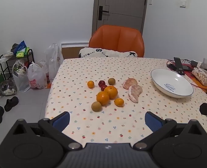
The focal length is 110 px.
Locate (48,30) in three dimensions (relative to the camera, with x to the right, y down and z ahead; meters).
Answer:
(-0.861, -0.826, 1.488)

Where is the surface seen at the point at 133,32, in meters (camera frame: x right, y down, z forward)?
(0.261, -0.452, 0.896)

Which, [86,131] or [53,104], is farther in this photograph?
[53,104]

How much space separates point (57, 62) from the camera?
153.7 centimetres

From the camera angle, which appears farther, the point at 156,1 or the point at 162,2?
the point at 156,1

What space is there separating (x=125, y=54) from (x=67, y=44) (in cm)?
115.9

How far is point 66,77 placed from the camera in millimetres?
451

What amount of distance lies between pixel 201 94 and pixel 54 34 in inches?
74.15

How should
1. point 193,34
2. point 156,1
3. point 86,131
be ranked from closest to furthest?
point 86,131, point 193,34, point 156,1

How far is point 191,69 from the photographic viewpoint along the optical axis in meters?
0.648

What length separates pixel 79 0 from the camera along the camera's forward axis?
133.4 centimetres

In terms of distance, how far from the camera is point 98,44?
0.947 metres

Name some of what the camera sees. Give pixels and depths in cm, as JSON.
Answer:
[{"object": "empty white plate", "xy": [171, 83], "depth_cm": 45.5}, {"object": "orange chair", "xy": [116, 40], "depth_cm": 96.1}, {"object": "floral tablecloth", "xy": [94, 128], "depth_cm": 26.5}]

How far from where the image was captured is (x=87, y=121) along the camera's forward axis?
11.05 inches

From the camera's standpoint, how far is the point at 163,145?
0.173 ft

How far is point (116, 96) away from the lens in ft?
1.176

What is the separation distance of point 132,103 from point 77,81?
0.221 metres

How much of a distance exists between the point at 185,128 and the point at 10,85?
1.932 metres
